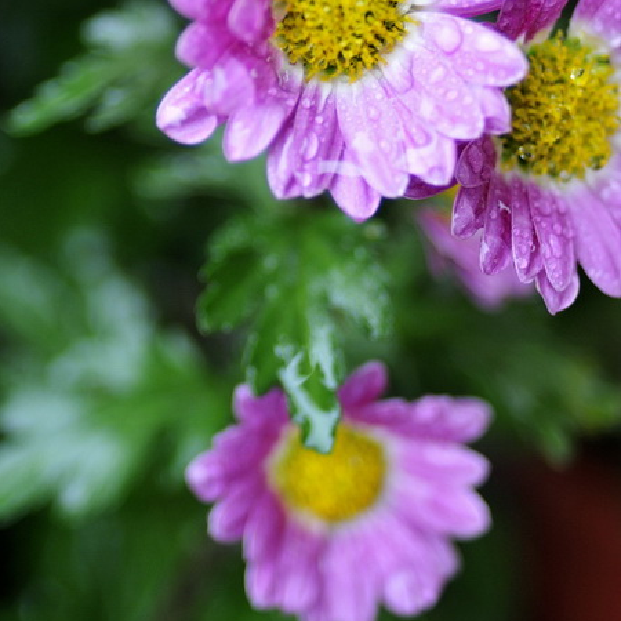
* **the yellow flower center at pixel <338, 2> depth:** 204 mm
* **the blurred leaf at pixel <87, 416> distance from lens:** 292 mm
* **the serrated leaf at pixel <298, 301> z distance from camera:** 225 mm
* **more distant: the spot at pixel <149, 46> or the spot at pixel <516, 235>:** the spot at pixel <149, 46>
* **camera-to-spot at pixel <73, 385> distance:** 301 mm
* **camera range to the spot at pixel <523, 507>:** 390 mm
